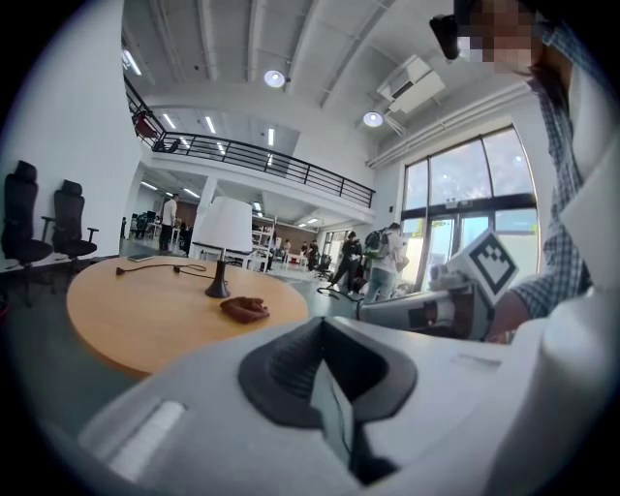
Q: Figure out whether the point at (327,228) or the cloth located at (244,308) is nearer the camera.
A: The cloth located at (244,308)
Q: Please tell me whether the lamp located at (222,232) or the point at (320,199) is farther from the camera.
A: The point at (320,199)
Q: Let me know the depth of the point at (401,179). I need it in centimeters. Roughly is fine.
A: 364 centimeters
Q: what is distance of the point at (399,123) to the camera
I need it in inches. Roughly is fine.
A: 120 inches
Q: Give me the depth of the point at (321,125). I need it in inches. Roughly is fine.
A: 160 inches
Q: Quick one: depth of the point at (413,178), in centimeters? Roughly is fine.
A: 345 centimeters
